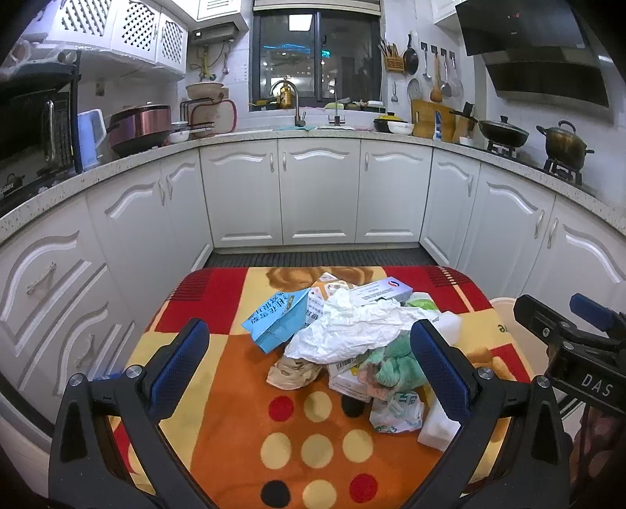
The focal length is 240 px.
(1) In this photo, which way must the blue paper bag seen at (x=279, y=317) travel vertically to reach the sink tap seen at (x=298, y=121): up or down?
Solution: Up
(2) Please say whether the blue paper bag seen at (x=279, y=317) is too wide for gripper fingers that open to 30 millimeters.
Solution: Yep
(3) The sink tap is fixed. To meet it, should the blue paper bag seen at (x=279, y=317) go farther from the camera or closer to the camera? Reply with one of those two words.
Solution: Farther
